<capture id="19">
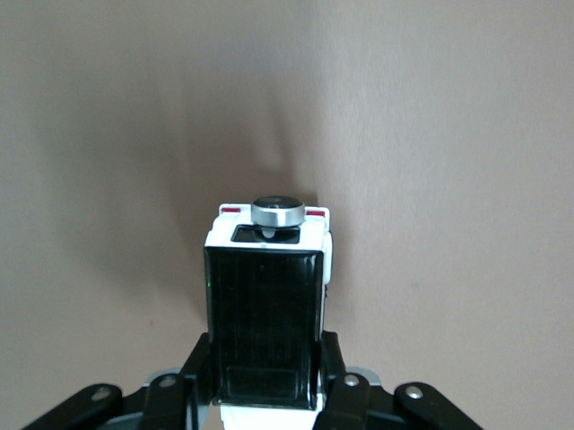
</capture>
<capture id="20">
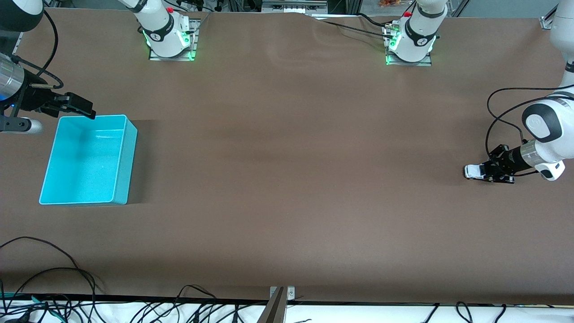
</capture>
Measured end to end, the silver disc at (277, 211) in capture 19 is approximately 0.8 inches.
